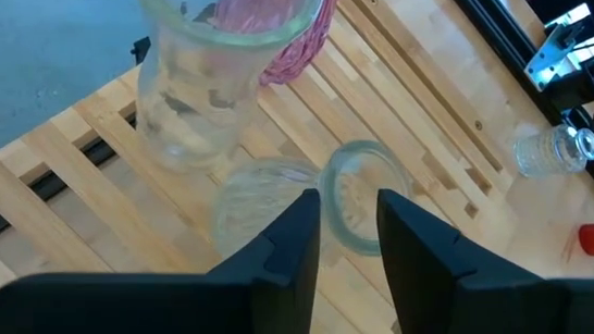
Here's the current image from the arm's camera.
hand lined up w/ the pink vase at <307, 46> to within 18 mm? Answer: no
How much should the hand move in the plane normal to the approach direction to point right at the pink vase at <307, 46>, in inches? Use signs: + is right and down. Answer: (-0.6, -1.5)
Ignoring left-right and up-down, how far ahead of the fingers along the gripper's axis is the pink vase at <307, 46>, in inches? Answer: 4.5
